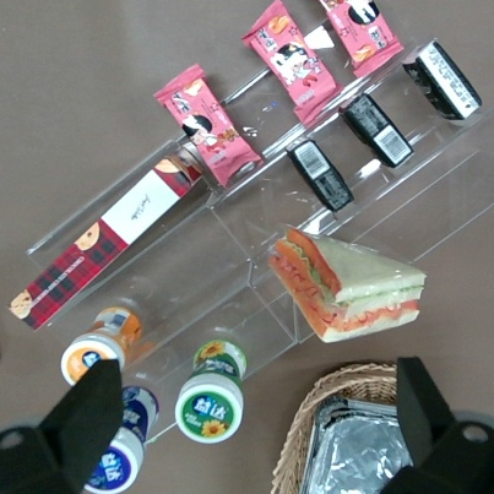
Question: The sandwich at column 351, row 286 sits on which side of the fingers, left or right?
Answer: right

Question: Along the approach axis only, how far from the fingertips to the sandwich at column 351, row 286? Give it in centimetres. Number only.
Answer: 18.8

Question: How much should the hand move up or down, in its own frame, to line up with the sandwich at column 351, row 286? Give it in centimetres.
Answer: 3.3 down

